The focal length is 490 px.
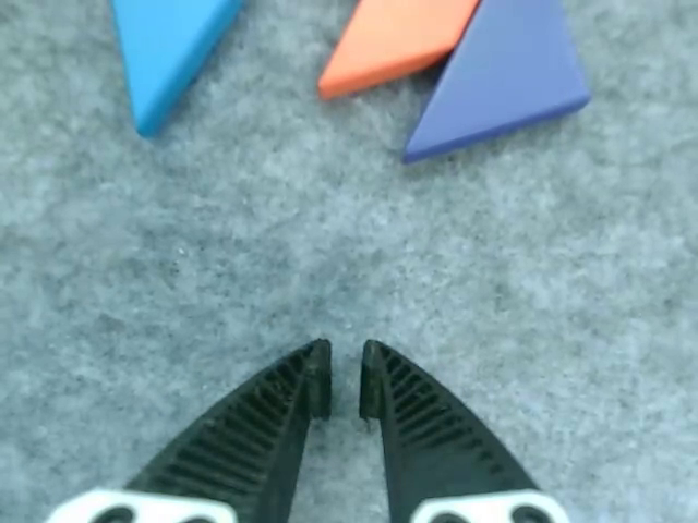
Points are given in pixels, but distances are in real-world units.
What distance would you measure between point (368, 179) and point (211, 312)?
0.051 meters

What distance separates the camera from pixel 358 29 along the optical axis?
0.115 m

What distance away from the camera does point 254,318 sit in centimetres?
12.2

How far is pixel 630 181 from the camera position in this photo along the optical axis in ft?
0.398

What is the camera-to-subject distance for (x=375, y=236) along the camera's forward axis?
4.82 inches

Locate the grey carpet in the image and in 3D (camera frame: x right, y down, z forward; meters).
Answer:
(544, 272), at (0.045, 0.003, 0.121)

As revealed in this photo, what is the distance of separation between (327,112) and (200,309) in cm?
5.9

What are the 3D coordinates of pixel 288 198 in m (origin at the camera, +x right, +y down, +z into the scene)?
(-0.018, -0.016, 0.123)

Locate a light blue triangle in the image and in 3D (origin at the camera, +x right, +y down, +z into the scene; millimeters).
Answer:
(165, 45), at (-46, -51, 117)

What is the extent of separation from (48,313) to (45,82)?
0.193 feet

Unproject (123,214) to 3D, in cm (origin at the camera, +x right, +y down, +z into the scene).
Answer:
(-6.0, -1.2, 12.4)

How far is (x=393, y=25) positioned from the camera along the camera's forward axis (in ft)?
0.377

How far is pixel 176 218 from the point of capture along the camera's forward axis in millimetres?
123

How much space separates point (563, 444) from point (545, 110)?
0.262 ft

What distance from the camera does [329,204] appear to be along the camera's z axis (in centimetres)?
12.3

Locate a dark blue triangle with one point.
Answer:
[503,76]

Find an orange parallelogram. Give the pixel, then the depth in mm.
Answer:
[399,37], 115 mm

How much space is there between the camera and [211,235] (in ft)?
0.404
